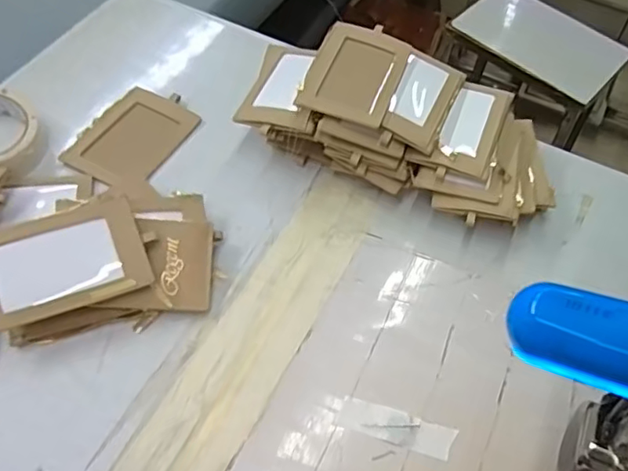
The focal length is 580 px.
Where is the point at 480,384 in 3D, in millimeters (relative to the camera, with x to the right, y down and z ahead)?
(129, 115, 426)

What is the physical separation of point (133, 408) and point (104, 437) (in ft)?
0.083

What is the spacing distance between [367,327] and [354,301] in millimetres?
26

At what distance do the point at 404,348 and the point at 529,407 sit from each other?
105 millimetres

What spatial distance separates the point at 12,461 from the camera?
393 mm

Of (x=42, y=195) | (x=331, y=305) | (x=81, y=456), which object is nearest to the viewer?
(x=81, y=456)

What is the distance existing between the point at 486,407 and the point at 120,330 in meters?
0.282

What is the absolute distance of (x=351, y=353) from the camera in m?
0.442

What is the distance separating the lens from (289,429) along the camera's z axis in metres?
0.408

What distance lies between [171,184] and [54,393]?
20.1 centimetres

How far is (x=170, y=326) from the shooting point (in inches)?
17.68

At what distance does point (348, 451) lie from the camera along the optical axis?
0.396m

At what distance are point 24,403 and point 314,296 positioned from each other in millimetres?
217

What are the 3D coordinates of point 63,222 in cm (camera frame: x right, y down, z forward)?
(-18.1, -0.7, 44.6)

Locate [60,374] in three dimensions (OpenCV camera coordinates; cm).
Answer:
(-17.7, 10.1, 42.6)

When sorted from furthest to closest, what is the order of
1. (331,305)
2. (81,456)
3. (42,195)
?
1. (42,195)
2. (331,305)
3. (81,456)

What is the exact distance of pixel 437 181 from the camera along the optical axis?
1.596 ft

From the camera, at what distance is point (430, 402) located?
0.421 m

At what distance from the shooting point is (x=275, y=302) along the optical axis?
18.39 inches

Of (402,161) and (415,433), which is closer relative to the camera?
(415,433)

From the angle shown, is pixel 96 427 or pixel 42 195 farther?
pixel 42 195

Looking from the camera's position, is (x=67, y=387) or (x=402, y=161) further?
(x=402, y=161)

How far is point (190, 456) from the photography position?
0.396m
